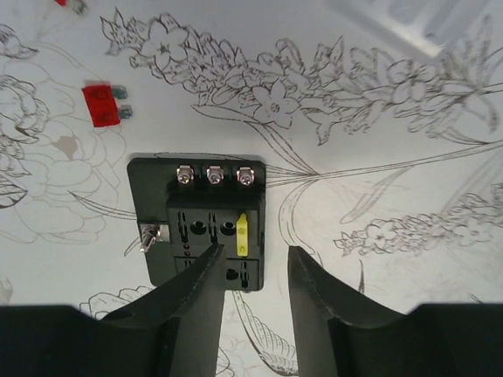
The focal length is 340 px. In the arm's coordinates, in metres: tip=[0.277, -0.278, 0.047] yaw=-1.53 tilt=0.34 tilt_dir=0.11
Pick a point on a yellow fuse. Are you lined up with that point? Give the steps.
Yellow fuse: at (243, 222)
Spot straight below the gripper: (247, 234)
Offset right in the picture ≈ -0.002 m
Offset up in the picture ≈ 0.006 m
Picture right, in the arm's axes = (cos(yaw), sin(yaw)) = (cos(-1.53), sin(-1.53)) = (0.041, -0.999)
Picture up, in the arm's axes = (-sin(yaw), cos(yaw)) = (0.999, 0.041)
Move = offset right · picture right + offset up · picture up = -0.002 · (0.041, -0.999) + 0.006 · (0.999, 0.041) = (0.006, 0.002) m
Target = tip + move = (0.277, -0.278) + (0.006, 0.002) = (0.283, -0.276) m
Distance to move = √(0.006² + 0.002²) = 0.006 m
Lined up (within 0.02 m)? 0.006 < 0.02, so yes
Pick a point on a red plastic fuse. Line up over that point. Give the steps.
Red plastic fuse: at (100, 102)
Spot straight below the gripper: (247, 234)
Offset right in the picture ≈ -0.069 m
Offset up in the picture ≈ 0.055 m
Picture right, in the arm's axes = (cos(yaw), sin(yaw)) = (cos(-1.53), sin(-1.53)) = (0.041, -0.999)
Picture up, in the arm's axes = (-sin(yaw), cos(yaw)) = (0.999, 0.041)
Move = offset right · picture right + offset up · picture up = -0.069 · (0.041, -0.999) + 0.055 · (0.999, 0.041) = (0.052, 0.071) m
Target = tip + move = (0.277, -0.278) + (0.052, 0.071) = (0.329, -0.207) m
Distance to move = √(0.052² + 0.071²) = 0.088 m
Lined up before the move (within 0.02 m)? 0.088 ≥ 0.02, so no
